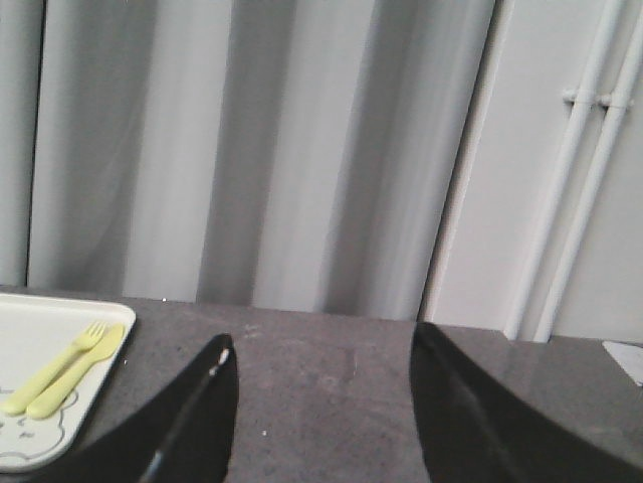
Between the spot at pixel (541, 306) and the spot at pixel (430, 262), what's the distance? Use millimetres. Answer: 168 millimetres
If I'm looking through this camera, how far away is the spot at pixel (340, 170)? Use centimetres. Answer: 67.0 centimetres
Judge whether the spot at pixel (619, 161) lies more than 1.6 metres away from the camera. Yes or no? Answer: no
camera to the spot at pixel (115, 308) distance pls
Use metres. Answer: 0.619 metres
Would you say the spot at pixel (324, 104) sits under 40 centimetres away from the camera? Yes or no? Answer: no
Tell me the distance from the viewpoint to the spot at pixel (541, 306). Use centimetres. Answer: 71.7 centimetres
